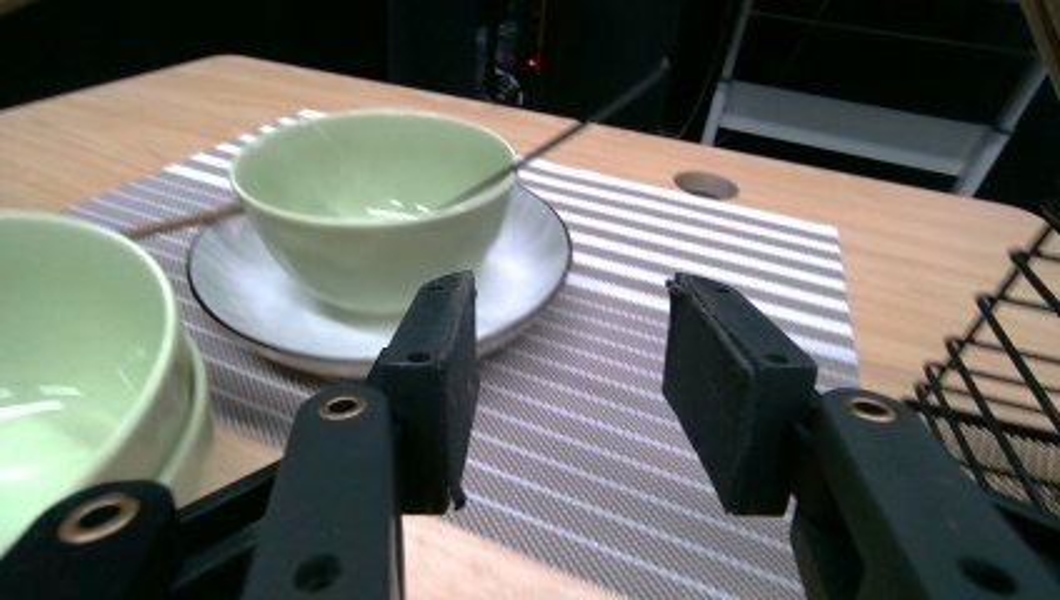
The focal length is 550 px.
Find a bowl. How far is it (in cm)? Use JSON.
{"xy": [373, 208], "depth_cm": 29.4}
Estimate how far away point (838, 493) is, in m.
0.061
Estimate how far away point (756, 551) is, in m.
0.183
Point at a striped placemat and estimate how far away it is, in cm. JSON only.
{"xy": [586, 483], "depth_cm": 20.1}
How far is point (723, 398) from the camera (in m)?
0.081
